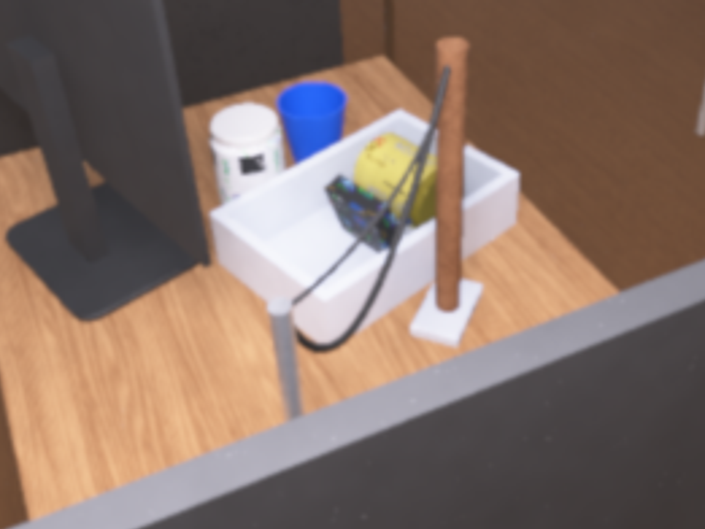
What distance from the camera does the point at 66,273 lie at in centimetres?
110.5

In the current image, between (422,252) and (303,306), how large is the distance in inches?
5.71

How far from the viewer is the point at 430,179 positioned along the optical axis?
3.539ft

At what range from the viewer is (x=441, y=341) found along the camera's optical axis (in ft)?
3.29

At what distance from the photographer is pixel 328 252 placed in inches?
44.12

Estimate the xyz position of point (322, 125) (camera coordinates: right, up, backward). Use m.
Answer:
(-0.038, 0.178, -1.190)

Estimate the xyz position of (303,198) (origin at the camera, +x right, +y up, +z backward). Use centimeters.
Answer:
(-5.9, 8.2, -114.9)

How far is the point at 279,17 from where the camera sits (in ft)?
5.15

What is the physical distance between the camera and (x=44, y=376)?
39.43 inches

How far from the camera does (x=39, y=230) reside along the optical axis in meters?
1.17

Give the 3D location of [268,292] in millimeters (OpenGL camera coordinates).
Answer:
(-93, -30, -1053)

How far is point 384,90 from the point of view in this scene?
1.39 meters

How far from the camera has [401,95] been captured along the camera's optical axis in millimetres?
1377
